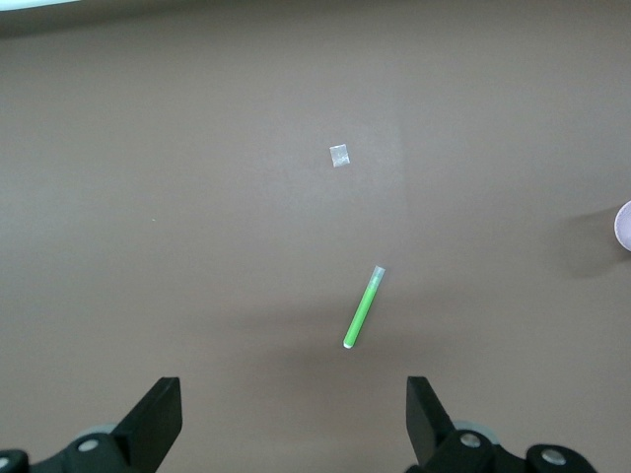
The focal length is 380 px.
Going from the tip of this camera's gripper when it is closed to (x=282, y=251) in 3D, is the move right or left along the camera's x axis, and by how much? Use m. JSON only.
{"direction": "left", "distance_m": 0.045}

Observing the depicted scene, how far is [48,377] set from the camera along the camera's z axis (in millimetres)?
619

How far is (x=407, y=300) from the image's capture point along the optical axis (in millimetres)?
576

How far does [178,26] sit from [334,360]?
56.0 cm

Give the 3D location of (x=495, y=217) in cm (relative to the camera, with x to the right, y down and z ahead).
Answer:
(26.1, -3.5, 56.1)

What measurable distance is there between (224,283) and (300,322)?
13.2 cm

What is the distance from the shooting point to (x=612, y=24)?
53.3 centimetres

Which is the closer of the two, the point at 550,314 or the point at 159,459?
the point at 159,459

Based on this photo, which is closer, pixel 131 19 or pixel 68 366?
pixel 131 19

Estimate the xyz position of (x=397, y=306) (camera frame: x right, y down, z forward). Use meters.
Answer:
(0.120, 0.100, 0.578)

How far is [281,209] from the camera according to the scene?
1.901 ft

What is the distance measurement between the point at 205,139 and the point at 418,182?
0.327 m

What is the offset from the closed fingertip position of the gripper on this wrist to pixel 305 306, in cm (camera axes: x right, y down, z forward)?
(-1.0, 3.9, 42.2)

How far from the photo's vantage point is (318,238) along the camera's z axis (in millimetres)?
579

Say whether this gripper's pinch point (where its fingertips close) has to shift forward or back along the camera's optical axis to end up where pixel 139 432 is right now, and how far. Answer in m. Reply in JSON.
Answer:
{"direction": "back", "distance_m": 0.048}

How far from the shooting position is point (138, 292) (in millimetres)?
601

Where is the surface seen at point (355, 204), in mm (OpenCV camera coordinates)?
(55, -54, 572)

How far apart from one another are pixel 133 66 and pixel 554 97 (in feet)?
2.054

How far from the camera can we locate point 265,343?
1.947 ft

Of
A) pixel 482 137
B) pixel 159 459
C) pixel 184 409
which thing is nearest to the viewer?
pixel 159 459

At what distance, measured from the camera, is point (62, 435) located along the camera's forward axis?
24.54 inches

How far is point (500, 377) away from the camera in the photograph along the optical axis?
22.62 inches

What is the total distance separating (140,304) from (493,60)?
64.8 centimetres

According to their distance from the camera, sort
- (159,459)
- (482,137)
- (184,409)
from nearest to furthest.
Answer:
(159,459)
(482,137)
(184,409)

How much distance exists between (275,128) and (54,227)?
0.385 meters

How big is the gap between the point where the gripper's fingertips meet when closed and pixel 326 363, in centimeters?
44.4

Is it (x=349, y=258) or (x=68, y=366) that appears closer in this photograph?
(x=349, y=258)
